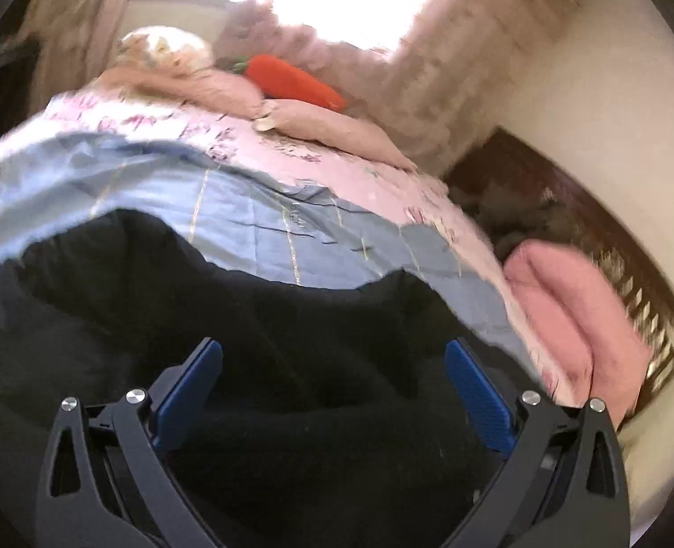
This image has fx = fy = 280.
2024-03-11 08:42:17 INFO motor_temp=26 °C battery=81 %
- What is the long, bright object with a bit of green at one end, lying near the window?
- It looks like a cushion shaped like a carrot or chilli pepper.
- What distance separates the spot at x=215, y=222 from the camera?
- Approximately 37.2 cm.
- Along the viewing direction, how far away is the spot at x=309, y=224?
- It's about 49.4 cm away.
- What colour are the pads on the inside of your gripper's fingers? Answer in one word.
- Blue
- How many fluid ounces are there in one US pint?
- 16 fluid ounces
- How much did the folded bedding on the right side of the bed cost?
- I can't tell from the photo.
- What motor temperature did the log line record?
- 26 °C
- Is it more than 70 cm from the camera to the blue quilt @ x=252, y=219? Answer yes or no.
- No
